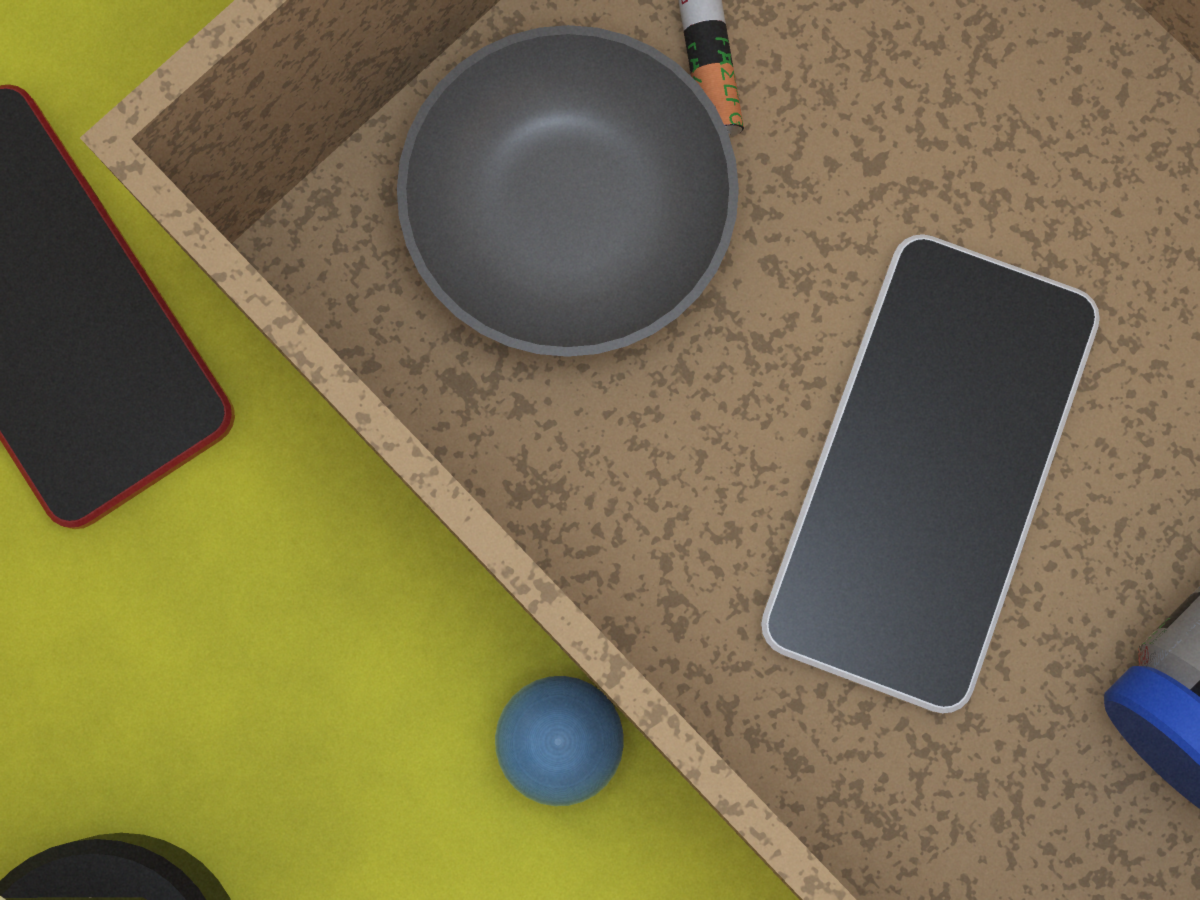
measured distance the battery @ (712, 58) to the ball @ (559, 741) ... 8.9 inches
the ball @ (559, 741) depth estimate ... 20.8 inches
range to the bowl @ (567, 190) ... 23.1 inches
the phone @ (930, 474) depth ... 22.4 inches
pixel (663, 459) distance from lens ... 22.7 inches
the battery @ (712, 58) distance from lens ... 22.9 inches
pixel (1015, 667) depth estimate ... 22.3 inches
pixel (641, 436) observed depth ... 22.8 inches
